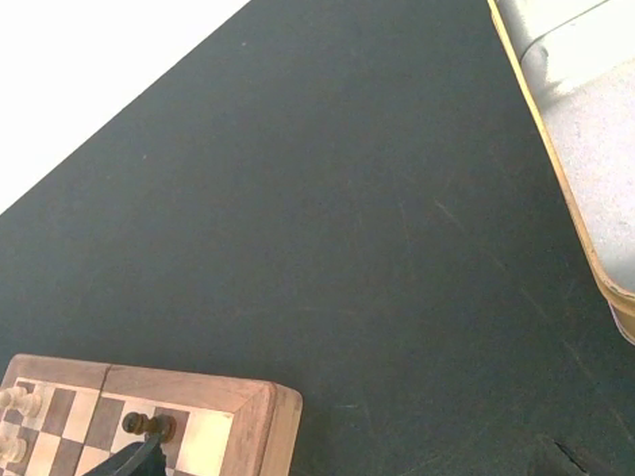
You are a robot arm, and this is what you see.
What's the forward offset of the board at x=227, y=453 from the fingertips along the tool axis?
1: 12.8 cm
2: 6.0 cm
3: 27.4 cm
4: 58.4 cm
1
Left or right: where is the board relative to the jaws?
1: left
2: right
1
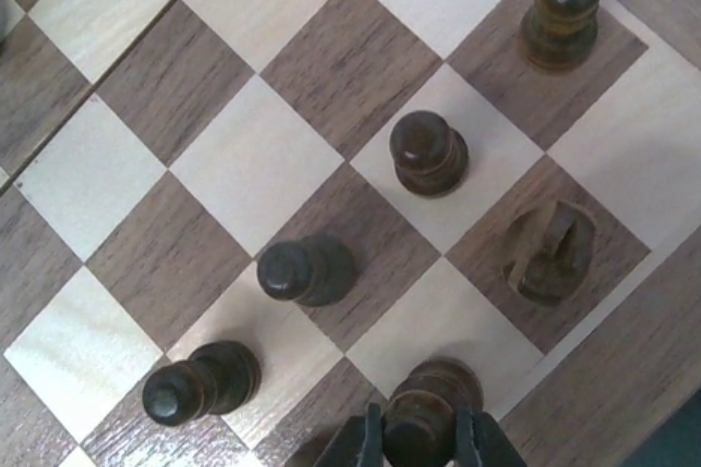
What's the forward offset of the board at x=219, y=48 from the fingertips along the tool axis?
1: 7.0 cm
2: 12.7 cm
1
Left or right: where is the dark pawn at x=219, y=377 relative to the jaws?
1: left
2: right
1
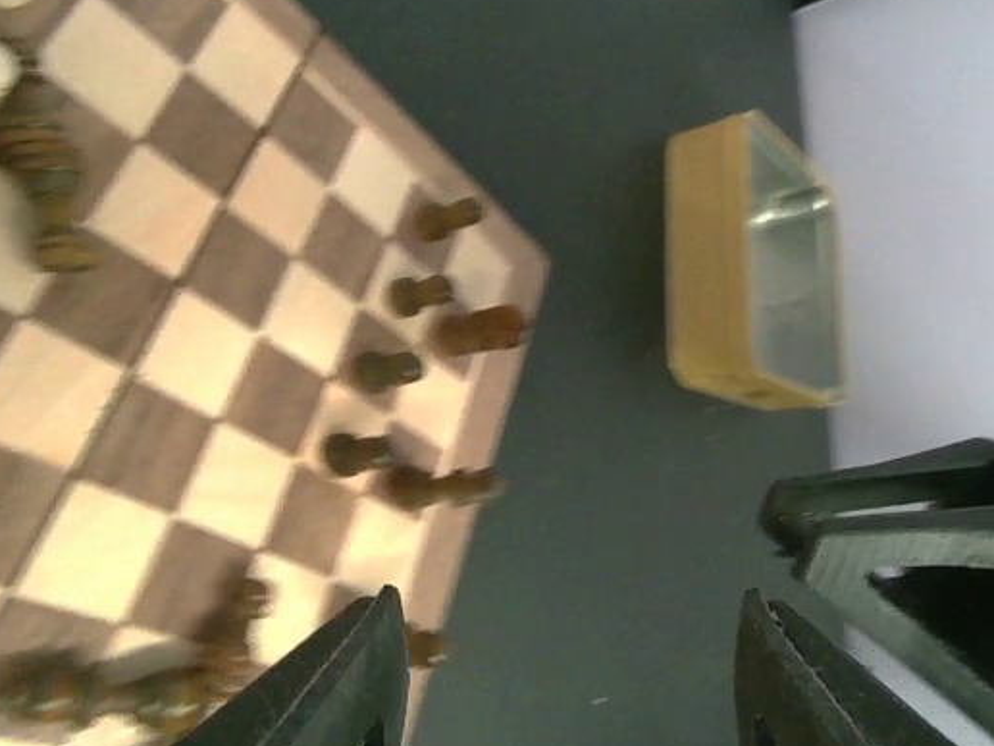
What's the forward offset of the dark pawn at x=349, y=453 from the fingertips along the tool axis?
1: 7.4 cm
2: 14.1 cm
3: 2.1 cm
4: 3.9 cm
2
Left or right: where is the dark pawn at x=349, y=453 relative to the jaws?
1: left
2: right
1
